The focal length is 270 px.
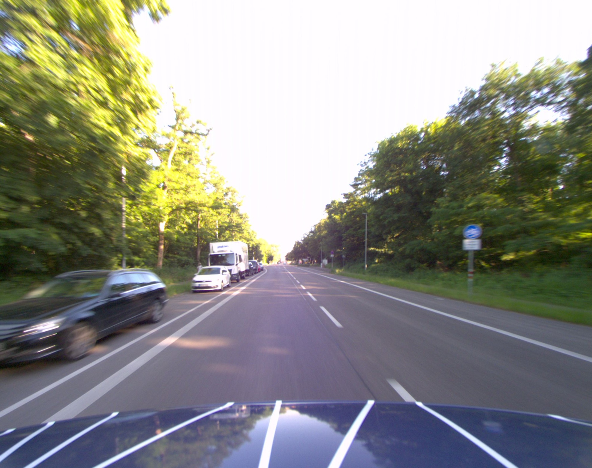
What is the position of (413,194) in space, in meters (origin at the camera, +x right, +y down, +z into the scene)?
(11.60, -3.82, 28.75)

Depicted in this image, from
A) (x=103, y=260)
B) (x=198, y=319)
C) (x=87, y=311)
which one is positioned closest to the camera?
(x=87, y=311)

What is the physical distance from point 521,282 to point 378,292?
7.68 metres

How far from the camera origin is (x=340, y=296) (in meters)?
12.7

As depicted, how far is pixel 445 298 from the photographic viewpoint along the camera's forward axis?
12870 millimetres

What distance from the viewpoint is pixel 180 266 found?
3057 cm

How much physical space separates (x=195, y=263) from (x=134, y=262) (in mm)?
18284

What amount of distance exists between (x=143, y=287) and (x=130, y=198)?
7.34 metres

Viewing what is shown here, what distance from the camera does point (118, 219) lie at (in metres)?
14.6

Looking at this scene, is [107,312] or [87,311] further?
[107,312]

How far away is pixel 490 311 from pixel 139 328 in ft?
38.5

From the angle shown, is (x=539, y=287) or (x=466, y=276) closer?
(x=539, y=287)

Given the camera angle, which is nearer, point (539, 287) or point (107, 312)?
point (107, 312)

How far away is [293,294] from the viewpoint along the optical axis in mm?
13278

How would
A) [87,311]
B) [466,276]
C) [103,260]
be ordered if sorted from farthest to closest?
[466,276] → [103,260] → [87,311]

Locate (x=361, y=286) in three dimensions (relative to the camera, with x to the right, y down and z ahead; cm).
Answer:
(436, 361, 1844)

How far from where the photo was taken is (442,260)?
85.8 feet

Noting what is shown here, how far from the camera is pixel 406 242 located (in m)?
30.0

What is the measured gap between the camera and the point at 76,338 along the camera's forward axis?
13.3ft

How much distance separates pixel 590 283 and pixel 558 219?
21.0ft

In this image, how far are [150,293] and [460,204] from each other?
21949 mm

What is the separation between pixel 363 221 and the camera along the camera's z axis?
45.8 m

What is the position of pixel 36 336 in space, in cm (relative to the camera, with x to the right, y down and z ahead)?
(-387, 152, 366)
